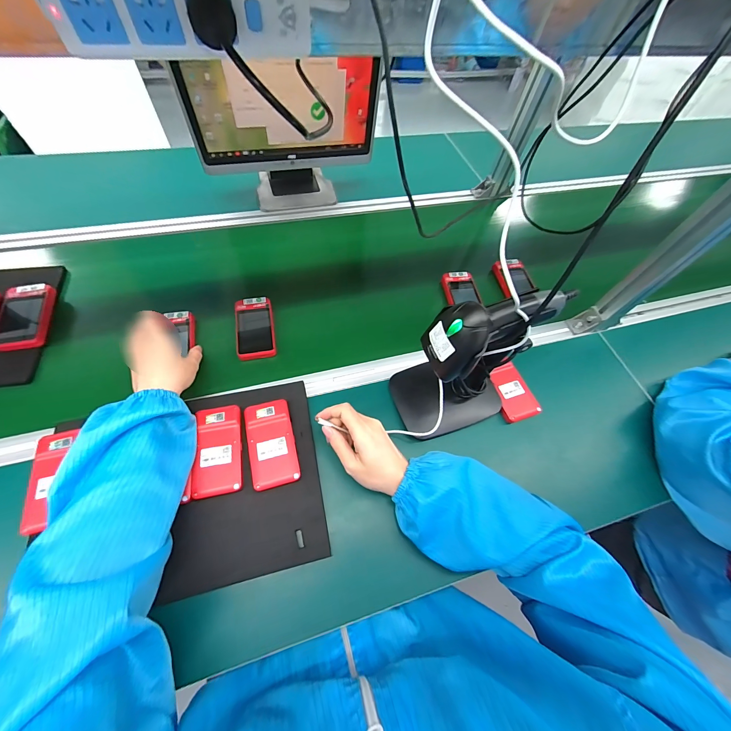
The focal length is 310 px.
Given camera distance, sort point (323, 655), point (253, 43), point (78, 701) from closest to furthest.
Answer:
point (78, 701)
point (253, 43)
point (323, 655)

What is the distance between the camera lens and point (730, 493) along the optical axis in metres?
0.409

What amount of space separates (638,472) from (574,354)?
24.9 cm

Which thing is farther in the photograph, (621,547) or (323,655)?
(621,547)

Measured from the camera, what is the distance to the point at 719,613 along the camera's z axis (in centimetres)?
50.4

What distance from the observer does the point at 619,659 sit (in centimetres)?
24.4

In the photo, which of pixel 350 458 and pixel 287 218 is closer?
pixel 350 458

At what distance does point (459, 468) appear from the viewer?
0.406 m

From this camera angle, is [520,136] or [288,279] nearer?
[520,136]

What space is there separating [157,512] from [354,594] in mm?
255

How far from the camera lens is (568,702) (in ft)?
0.750

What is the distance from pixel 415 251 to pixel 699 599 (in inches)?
39.19

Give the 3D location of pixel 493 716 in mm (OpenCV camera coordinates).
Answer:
(92, 252, 225)

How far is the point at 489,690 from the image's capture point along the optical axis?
245 mm

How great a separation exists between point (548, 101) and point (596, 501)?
780 millimetres

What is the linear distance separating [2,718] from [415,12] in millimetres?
643

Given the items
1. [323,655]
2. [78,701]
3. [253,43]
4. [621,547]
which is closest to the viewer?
[78,701]

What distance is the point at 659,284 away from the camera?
1.699 feet

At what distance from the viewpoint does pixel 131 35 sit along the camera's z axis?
0.811ft

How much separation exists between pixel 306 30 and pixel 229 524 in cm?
51.8

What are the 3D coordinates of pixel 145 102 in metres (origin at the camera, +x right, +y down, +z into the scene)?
(-1.115, -1.329, 1.582)

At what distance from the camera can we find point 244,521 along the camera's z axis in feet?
1.298

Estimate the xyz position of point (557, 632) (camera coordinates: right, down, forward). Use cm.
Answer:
(18.2, 25.3, 29.6)
